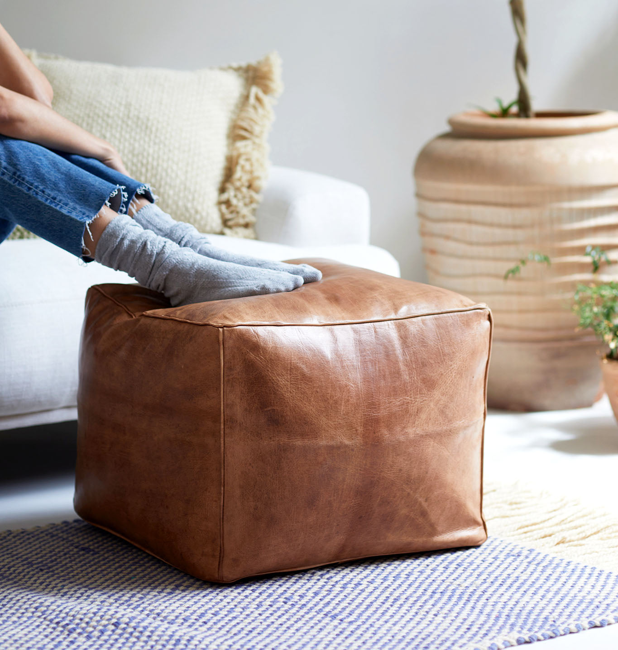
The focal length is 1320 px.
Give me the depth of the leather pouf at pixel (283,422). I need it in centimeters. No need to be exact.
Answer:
171 centimeters
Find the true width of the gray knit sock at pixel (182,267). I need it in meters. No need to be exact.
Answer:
0.08 meters
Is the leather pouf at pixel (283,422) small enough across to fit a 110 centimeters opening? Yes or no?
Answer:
Yes
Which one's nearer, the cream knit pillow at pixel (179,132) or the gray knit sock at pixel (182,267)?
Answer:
The gray knit sock
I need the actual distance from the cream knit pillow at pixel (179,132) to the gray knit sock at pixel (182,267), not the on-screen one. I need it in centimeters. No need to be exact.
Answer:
73 centimeters
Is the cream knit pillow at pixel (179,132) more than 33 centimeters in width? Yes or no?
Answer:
Yes
